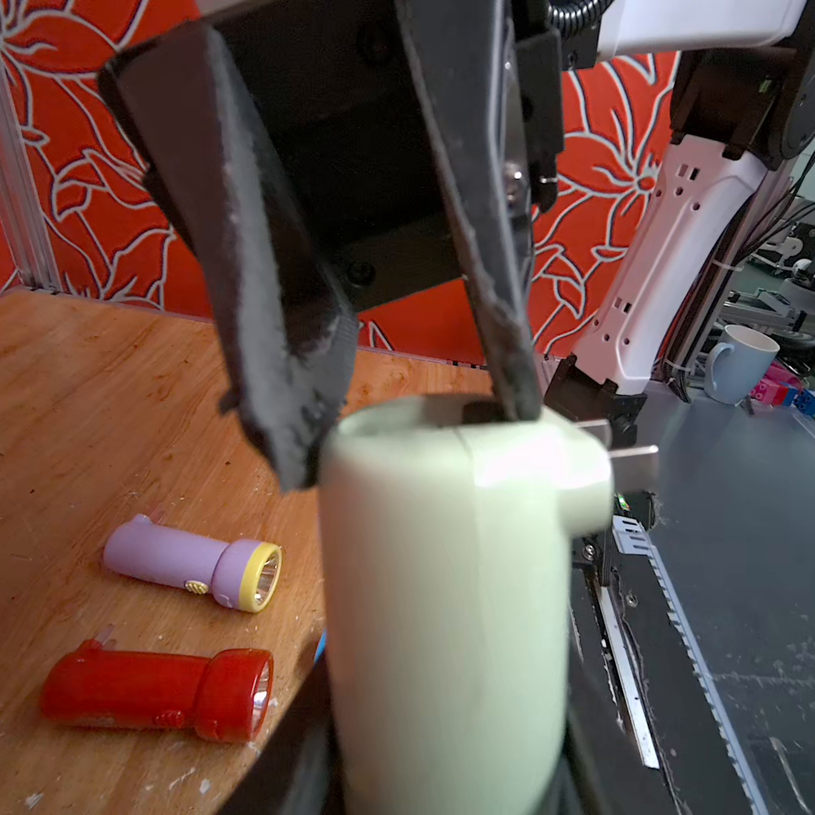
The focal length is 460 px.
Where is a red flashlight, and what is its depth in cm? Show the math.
Location: (104, 689)
Endpoints: (44, 683), (269, 697)
Apparent size = √((269 − 44)² + (697 − 683)²) = 225 px
Physical size ≈ 12.7 cm
Depth = focal length × physical size / apparent size = 460 × 12.7 / 225 = 26.0 cm
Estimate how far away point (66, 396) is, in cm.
49.6
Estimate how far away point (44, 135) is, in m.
0.620
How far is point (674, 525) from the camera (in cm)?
50.8
